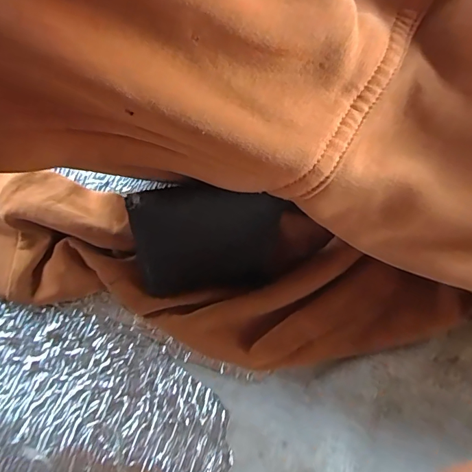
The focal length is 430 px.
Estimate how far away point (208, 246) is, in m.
0.263
